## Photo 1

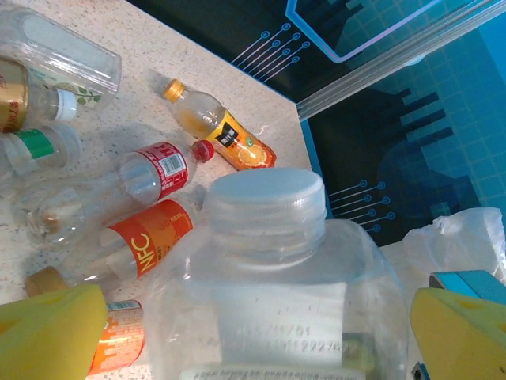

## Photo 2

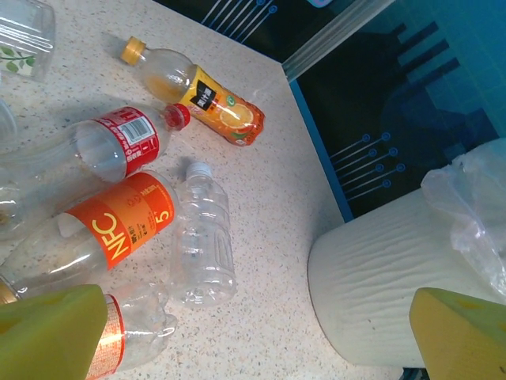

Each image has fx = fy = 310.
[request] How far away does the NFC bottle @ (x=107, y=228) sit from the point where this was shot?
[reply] 23.2 cm
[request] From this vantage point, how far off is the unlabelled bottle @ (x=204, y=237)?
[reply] 28.9 cm
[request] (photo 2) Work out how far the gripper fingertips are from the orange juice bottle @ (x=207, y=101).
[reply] 34.7 cm
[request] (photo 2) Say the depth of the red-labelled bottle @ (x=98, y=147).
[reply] 25.7 cm
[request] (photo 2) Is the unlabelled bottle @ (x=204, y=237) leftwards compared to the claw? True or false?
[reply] True
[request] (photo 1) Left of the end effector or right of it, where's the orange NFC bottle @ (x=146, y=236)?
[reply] Left
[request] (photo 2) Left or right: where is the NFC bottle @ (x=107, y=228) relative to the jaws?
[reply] Left
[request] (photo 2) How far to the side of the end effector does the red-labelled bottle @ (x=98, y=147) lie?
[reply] Left 13.4 cm
